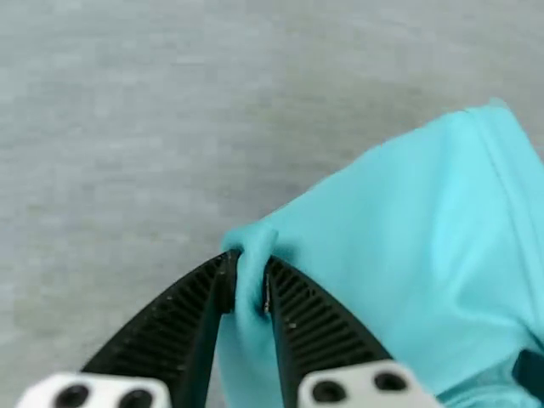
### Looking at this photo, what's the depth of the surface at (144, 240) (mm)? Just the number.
244

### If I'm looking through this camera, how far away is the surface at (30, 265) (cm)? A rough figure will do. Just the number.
23

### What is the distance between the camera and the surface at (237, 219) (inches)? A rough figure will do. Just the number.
10

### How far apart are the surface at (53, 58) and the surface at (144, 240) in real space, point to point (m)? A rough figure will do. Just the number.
0.13

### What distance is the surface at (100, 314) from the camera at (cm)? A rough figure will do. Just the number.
23

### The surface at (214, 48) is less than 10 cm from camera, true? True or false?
false

